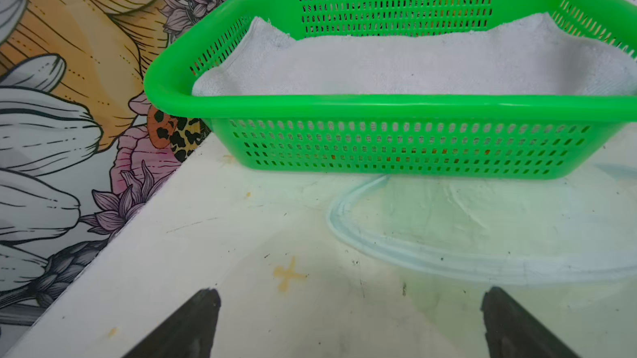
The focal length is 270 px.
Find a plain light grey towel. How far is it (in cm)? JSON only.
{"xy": [521, 58], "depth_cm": 26.5}
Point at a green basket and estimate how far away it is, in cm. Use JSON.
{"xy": [529, 137], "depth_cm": 18.1}
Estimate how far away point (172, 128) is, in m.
0.320
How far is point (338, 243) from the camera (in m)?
0.203
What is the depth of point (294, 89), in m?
0.245
